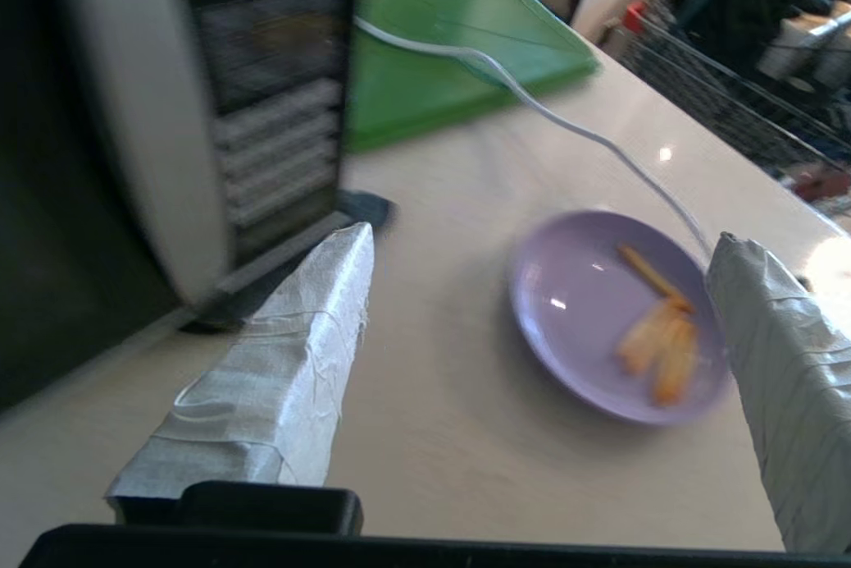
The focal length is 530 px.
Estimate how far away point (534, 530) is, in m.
0.332
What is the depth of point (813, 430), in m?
0.083
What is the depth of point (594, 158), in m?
0.565
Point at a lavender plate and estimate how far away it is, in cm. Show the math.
Pixel: (612, 314)
Edges: (582, 211), (649, 425)
Apparent size = √((649 - 582)² + (425 - 211)²) = 224 px
True size ≈ 19.4 cm
Distance from the camera = focal length · true size / apparent size = 530 · 19.4 / 224 = 45.9 cm
